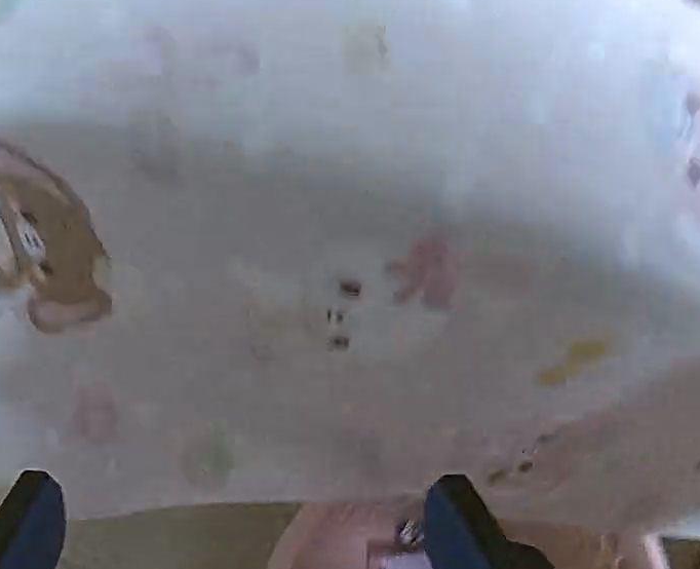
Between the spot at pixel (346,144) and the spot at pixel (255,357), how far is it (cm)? 9.2 centimetres
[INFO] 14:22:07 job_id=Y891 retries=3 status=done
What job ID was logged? The logged job ID is Y891.
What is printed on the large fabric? Cartoon animal characters
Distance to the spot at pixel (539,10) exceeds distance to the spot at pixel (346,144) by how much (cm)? 3.5 centimetres
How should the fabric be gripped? Pinch an edge or fold gently
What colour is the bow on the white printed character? Pink
